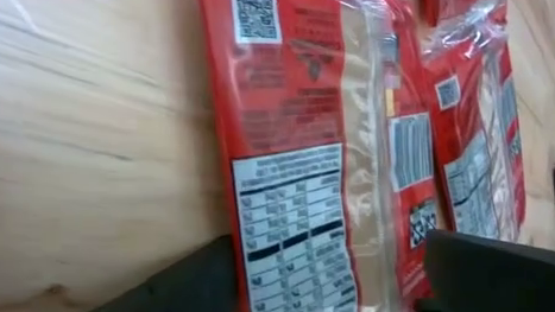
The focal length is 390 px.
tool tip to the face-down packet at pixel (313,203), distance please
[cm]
about 1.5 cm
